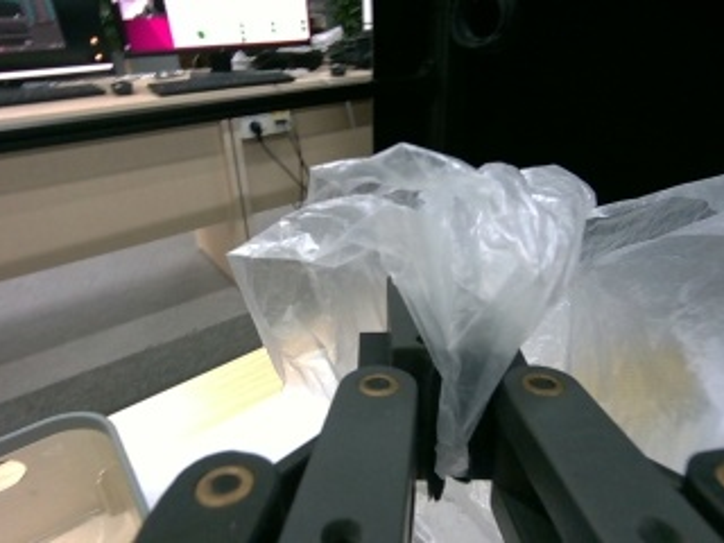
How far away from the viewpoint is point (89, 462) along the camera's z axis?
0.345m

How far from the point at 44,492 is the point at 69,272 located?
209.6cm

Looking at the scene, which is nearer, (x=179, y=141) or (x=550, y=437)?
(x=550, y=437)

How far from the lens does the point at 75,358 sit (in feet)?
5.407

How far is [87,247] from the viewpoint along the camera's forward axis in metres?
1.493

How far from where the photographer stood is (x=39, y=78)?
5.185ft

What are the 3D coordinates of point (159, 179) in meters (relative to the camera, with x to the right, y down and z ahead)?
(-0.616, -0.280, 1.534)

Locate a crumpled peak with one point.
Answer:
[442, 259]

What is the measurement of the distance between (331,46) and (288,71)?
381 millimetres

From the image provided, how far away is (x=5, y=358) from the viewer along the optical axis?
166.1 cm

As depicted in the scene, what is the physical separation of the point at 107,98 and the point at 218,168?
35.9 cm

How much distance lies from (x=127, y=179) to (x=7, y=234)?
332 mm

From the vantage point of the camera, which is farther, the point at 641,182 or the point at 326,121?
the point at 326,121

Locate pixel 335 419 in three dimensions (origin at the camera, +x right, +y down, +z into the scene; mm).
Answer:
(-3, 19, 65)

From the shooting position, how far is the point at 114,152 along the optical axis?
1.425 meters

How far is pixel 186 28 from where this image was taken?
1.640 metres

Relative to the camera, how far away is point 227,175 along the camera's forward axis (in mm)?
1656

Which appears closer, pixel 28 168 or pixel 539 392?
pixel 539 392
